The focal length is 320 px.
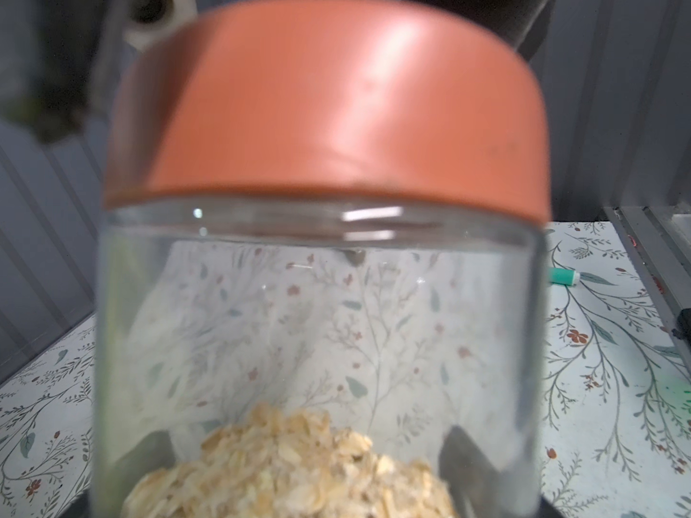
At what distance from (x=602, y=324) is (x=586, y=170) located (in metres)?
0.247

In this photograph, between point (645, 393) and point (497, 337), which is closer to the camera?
point (497, 337)

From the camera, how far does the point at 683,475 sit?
0.240 m

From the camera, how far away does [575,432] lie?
0.878 ft

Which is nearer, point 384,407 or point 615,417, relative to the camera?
point 384,407

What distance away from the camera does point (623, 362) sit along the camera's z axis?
0.313 meters

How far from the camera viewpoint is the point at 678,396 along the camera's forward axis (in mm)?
284

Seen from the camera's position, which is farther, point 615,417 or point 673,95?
point 673,95

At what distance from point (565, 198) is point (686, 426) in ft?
1.098

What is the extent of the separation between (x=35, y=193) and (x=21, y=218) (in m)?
0.040

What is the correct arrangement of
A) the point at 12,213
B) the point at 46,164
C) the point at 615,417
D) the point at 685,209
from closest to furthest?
the point at 615,417 < the point at 12,213 < the point at 46,164 < the point at 685,209

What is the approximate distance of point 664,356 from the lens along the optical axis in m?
0.314

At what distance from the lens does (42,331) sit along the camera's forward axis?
1.452 ft

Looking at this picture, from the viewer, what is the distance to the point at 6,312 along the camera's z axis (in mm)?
401

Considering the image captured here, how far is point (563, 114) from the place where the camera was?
1.548ft

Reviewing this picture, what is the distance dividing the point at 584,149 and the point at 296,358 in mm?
569

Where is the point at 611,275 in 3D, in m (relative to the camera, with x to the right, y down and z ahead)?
(0.293, 0.018, 0.403)

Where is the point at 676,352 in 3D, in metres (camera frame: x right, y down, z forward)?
(0.283, 0.076, 0.317)

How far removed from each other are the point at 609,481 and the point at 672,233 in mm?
354

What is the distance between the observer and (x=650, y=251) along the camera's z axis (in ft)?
1.410

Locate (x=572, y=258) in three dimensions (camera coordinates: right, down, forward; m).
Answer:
(0.273, 0.000, 0.435)

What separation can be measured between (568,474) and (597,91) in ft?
1.402

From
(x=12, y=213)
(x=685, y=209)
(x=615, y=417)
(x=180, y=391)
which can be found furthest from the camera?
(x=685, y=209)
